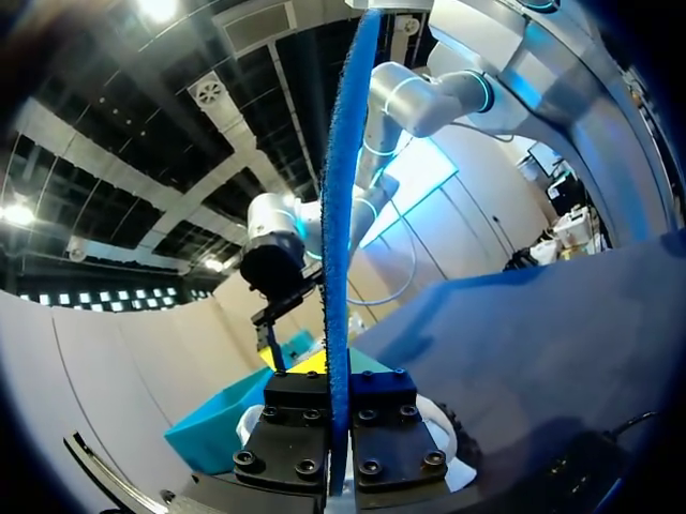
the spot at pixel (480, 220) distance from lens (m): 2.041
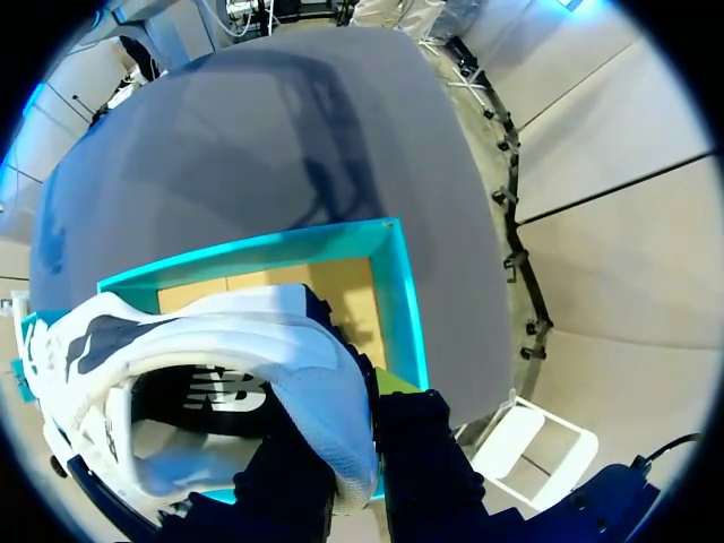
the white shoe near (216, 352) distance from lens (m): 0.070
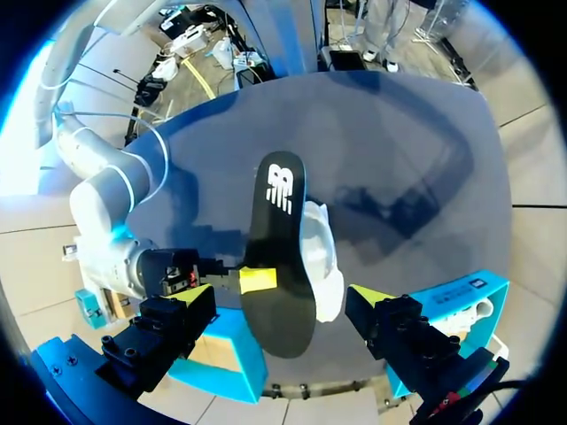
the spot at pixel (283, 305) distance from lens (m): 0.195
